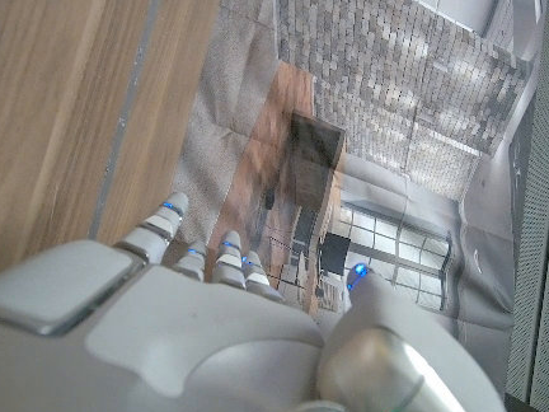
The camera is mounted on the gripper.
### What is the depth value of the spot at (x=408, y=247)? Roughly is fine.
0.62m

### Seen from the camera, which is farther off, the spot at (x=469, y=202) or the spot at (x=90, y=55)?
the spot at (x=469, y=202)

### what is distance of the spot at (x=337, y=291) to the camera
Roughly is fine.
0.56m

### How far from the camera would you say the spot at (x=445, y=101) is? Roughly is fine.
0.68m

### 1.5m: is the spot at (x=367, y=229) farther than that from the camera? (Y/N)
N

